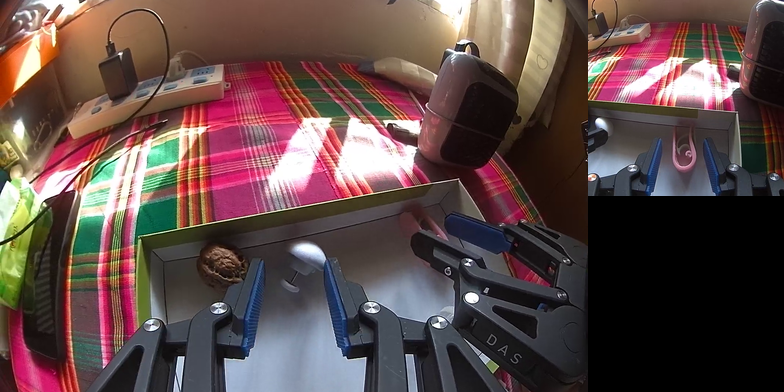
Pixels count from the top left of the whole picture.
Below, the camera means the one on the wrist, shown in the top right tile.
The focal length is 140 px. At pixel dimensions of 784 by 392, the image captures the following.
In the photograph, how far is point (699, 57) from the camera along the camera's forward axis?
246 millimetres

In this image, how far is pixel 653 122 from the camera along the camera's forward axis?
0.151 meters

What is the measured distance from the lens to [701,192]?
10.7cm

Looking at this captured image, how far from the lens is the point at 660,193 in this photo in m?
0.107

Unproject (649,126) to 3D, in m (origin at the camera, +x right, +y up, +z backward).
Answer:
(-0.041, -0.033, -0.153)

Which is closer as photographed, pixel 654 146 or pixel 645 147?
pixel 654 146

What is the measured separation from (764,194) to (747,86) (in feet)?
0.414

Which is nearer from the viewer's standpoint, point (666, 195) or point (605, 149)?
point (666, 195)

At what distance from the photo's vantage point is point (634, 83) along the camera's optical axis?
205 millimetres

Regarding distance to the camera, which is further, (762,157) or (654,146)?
(762,157)

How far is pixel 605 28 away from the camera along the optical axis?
0.320 m

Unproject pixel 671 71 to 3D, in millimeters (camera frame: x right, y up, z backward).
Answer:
(-23, 42, -220)

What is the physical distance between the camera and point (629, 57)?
10.15 inches

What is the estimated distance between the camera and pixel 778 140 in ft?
0.449

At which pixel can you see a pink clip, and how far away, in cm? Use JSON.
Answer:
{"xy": [684, 158], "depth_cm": 11.8}

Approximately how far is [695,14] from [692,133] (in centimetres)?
38.5

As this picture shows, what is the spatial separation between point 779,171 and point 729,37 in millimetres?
302

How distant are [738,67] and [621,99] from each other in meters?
0.191
